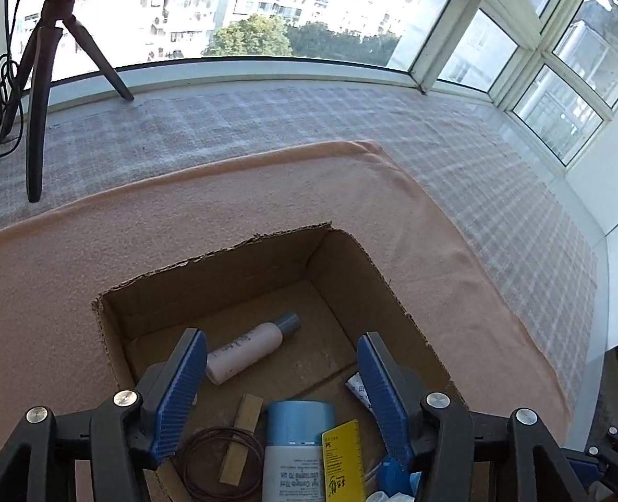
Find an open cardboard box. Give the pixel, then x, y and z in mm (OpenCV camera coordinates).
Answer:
(375, 281), at (45, 21, 213)

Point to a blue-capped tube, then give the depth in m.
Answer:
(294, 479), 0.145 m

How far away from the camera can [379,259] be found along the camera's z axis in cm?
31.0

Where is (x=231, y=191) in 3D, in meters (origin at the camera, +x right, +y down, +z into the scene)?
(-0.073, -0.057, 0.293)

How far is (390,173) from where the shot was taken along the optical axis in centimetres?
40.3

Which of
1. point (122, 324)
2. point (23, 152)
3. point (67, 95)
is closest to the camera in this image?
point (122, 324)

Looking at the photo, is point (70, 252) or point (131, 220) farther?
point (131, 220)

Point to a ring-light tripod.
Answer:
(41, 94)

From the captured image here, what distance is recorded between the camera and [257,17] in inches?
15.69

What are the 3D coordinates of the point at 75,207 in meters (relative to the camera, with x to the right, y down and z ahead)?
(-0.199, -0.038, 0.220)

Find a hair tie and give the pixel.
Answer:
(218, 464)

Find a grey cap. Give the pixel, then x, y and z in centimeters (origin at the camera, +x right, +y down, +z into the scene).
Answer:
[288,323], at (-1.4, 4.9, 21.3)

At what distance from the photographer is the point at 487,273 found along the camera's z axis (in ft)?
1.205

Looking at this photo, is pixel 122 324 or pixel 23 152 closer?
pixel 122 324

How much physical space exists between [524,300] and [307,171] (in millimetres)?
346

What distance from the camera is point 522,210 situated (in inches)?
21.75

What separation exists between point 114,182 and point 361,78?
0.532 m

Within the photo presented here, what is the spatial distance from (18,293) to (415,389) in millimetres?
258

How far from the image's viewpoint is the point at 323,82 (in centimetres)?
53.2

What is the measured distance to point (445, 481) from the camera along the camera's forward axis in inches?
1.88

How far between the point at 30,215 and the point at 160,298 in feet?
0.552

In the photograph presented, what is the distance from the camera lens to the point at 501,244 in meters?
0.433
